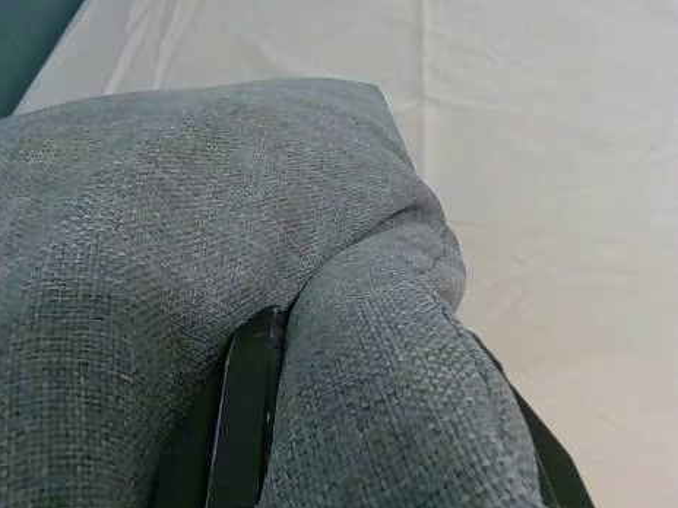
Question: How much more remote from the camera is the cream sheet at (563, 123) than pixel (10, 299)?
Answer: 34.4 cm

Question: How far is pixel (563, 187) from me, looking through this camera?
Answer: 38.4 cm

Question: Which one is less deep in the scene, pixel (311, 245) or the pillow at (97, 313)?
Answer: the pillow at (97, 313)

